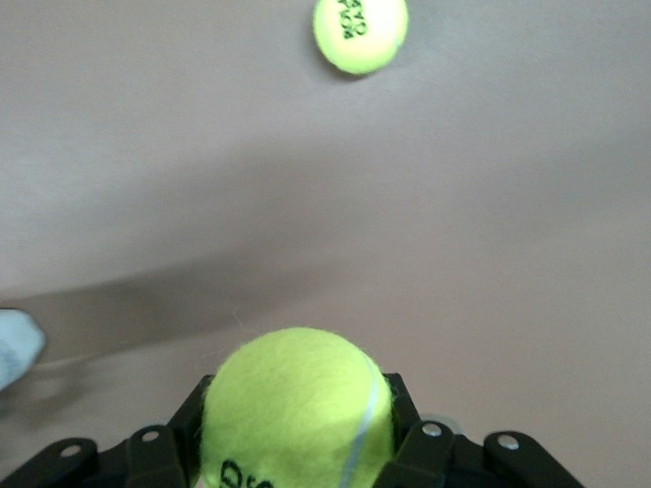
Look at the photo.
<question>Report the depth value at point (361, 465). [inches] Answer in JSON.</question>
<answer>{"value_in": 4.4}</answer>
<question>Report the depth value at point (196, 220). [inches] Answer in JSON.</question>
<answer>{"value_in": 14.5}</answer>
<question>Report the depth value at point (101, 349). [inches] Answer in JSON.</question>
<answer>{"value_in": 16.2}</answer>
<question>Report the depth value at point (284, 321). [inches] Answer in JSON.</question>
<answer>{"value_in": 16.0}</answer>
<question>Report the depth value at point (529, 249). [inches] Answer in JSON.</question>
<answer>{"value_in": 15.2}</answer>
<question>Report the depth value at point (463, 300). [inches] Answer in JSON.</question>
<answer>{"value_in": 15.8}</answer>
